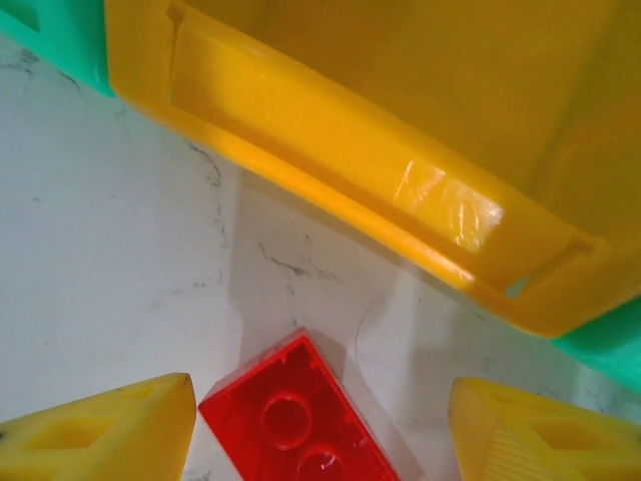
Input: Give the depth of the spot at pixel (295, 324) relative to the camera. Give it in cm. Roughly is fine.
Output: 12
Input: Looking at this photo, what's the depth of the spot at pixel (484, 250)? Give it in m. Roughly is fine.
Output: 0.09
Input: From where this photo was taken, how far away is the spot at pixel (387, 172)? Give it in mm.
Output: 83
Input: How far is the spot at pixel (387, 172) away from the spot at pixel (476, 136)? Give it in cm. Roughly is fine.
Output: 6
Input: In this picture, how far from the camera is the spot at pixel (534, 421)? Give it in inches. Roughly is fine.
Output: 3
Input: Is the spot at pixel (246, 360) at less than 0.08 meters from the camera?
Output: No.
